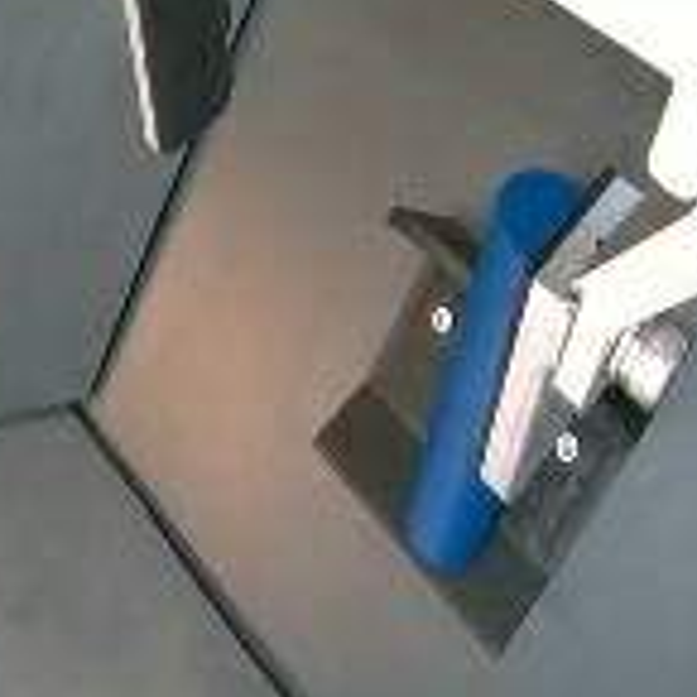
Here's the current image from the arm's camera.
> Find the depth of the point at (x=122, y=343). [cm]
roughly 49 cm
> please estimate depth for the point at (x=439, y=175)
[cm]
roughly 39 cm
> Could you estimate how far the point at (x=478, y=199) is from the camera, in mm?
roughly 381 mm
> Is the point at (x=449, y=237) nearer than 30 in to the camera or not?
yes
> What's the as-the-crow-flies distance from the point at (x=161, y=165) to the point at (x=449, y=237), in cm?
roughly 20 cm
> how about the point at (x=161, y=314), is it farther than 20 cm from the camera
yes
